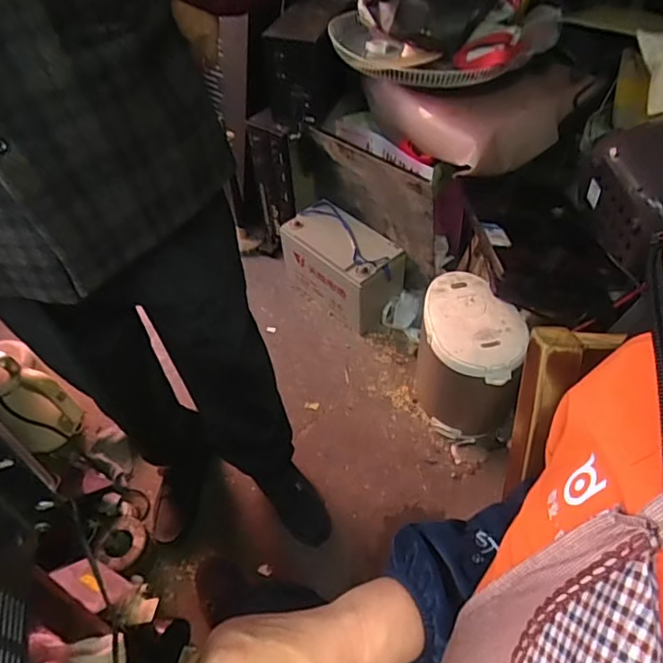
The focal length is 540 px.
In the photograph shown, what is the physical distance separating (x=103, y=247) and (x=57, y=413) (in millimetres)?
891

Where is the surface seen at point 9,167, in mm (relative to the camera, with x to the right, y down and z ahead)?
(-276, -141, 464)

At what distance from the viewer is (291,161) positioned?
5.111ft

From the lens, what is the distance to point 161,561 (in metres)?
1.174

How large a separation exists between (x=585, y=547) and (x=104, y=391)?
804mm

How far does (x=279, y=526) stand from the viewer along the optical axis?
4.066 ft

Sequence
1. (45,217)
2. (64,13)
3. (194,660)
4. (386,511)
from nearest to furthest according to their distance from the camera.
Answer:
(194,660) < (64,13) < (45,217) < (386,511)

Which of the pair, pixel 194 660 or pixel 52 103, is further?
pixel 52 103

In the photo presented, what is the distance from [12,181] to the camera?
1.537 feet

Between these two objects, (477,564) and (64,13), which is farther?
(64,13)

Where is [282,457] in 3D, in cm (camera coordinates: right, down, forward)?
(-10.8, 27.9, 120.3)

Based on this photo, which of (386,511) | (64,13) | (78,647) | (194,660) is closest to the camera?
(194,660)

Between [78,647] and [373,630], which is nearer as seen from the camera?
[373,630]

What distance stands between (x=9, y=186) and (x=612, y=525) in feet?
1.664

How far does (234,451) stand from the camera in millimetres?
1138

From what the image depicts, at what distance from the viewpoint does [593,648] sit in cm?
20.7

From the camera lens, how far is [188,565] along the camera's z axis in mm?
1184

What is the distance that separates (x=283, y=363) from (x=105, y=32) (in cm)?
112.7

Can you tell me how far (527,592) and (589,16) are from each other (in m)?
2.130

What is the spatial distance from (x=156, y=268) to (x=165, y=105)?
0.585 ft

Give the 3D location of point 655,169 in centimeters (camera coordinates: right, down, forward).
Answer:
(65.4, -32.7, 109.5)

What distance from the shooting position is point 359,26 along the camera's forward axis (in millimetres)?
1545

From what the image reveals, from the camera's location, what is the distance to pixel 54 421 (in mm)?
1300
